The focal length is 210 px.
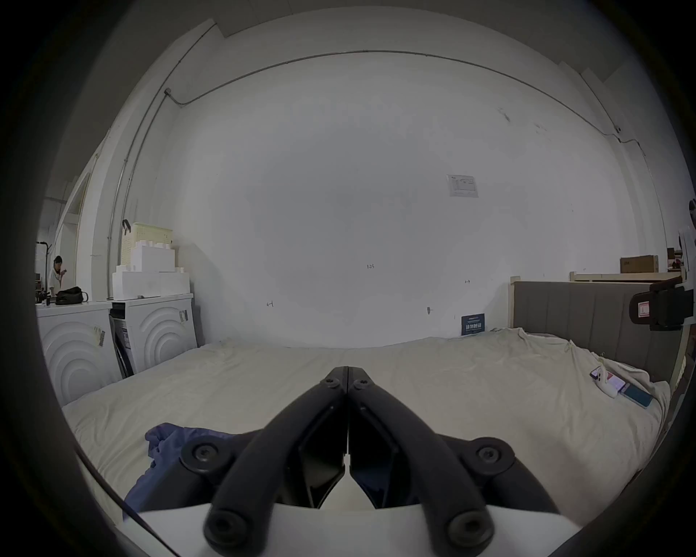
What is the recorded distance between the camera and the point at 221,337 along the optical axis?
4.185ft

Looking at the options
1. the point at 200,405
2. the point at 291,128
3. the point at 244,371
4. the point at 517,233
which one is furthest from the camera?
the point at 291,128

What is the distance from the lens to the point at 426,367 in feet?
2.49

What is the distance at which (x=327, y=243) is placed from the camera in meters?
1.22

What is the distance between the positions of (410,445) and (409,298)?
3.877 feet

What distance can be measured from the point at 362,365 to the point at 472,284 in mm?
854

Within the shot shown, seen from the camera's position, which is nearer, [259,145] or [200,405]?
[200,405]

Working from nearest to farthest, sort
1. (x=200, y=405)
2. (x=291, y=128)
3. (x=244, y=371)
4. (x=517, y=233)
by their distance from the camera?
(x=200, y=405), (x=244, y=371), (x=517, y=233), (x=291, y=128)

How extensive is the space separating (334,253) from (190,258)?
1.17 meters

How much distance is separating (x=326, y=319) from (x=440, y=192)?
3.537ft

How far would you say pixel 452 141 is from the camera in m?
1.15

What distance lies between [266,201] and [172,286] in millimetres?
864

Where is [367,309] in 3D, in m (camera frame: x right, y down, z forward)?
(0.111, 0.180, 1.196)

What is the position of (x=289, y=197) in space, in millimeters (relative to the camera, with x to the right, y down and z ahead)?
(-381, -534, 1234)

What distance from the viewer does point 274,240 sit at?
124.2 centimetres

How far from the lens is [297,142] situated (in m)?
1.23

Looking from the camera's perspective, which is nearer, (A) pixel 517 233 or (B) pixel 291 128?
(A) pixel 517 233

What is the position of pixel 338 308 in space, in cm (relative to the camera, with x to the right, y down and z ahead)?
(-5.7, 17.3, 120.8)

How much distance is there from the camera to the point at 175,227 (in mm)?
1326

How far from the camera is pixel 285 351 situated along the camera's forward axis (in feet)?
3.55

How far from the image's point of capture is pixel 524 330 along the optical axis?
0.88 meters

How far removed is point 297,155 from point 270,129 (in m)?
0.40
